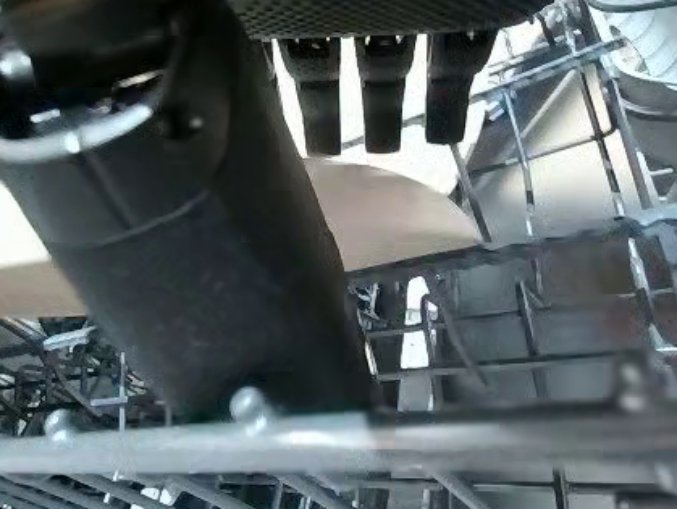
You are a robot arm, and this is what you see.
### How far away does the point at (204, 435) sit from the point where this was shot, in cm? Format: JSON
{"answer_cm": 8.3}

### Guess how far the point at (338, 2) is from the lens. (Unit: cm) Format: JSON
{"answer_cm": 6.6}

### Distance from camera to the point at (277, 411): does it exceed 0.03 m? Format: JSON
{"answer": true}

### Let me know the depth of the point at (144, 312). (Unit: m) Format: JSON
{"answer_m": 0.075}

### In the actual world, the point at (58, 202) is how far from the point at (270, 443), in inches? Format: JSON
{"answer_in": 1.8}

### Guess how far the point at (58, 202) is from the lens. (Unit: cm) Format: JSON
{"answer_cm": 6.1}

